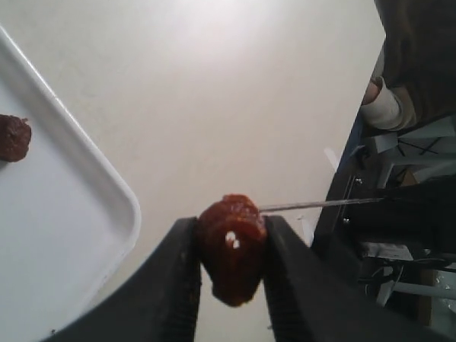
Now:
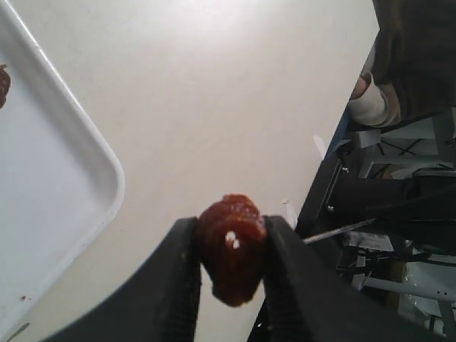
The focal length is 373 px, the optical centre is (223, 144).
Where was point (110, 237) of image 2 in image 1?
[130, 267]
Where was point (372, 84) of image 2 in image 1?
[384, 87]
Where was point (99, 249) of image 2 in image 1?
[120, 279]
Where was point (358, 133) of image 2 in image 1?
[374, 138]
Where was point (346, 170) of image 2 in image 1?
[360, 181]
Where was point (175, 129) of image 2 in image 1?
[186, 158]
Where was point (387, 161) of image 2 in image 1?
[408, 161]
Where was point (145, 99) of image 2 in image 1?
[156, 132]
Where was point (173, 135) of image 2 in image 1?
[185, 163]
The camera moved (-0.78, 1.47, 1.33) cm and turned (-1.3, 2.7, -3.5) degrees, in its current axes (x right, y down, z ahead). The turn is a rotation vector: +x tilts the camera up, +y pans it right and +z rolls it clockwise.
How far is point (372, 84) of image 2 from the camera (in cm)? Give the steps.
Match in image 1: (384, 87)
Lens distortion: small
Without the rotation = (384, 87) rotated by (1.3, -2.7, 3.5) degrees = (367, 89)
Parallax in x = 367 - 372 = -5 px, too small to triangulate
Depth: about 109.1 cm
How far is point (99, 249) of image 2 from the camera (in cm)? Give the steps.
Match in image 1: (120, 279)
Lens distortion: small
Without the rotation = (120, 279) rotated by (1.3, -2.7, 3.5) degrees = (94, 264)
Parallax in y = 264 - 249 = 15 px
Pixels from centre = 264 - 144 = 120 px
Depth = (focal length * move down - pixels from centre * move ahead) / parallax = (373 * 1.47 - 120 * 1.33) / 15 = (548.31 - 159.6) / 15 = 388.71 / 15 = 25.9 cm
